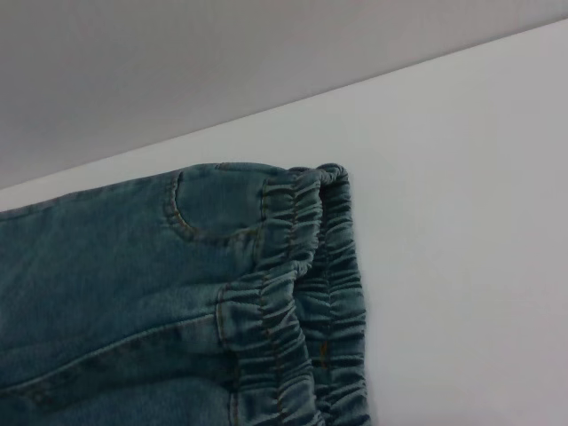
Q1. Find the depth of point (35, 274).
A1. Approximately 15.3 in.

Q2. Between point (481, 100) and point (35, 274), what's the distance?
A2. Approximately 13.0 in.

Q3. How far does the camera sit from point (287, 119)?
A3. Approximately 16.3 in.

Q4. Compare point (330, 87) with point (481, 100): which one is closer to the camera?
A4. Point (481, 100).

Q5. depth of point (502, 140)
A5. Approximately 12.9 in.

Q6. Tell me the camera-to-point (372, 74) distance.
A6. Approximately 16.0 in.

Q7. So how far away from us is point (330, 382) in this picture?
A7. Approximately 10.4 in.

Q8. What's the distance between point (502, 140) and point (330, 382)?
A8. Approximately 7.0 in.

